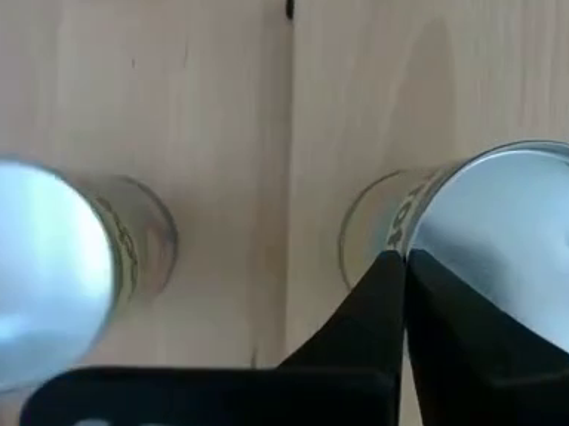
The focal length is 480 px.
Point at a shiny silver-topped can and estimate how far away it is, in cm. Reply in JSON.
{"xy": [22, 247], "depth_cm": 12.9}
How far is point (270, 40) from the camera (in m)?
0.23
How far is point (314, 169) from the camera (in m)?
0.19
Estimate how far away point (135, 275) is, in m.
0.16
